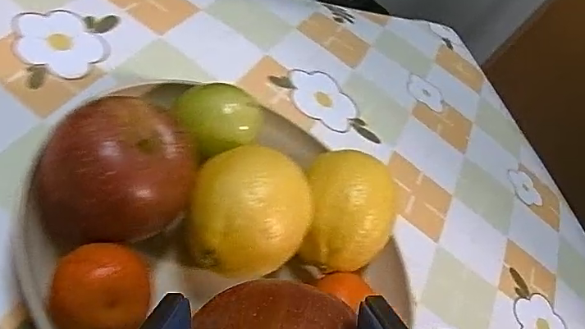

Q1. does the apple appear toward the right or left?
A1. left

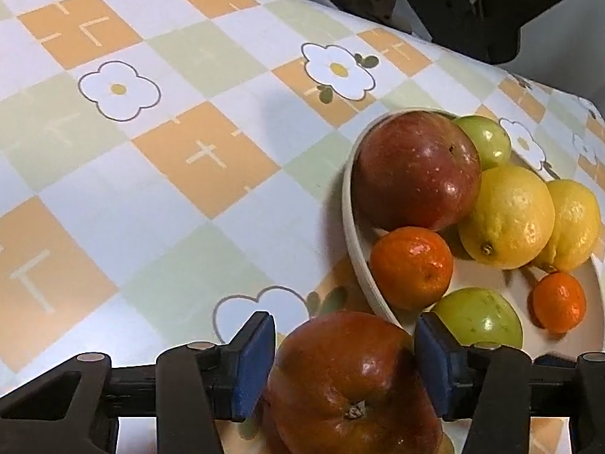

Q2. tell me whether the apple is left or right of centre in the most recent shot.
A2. right

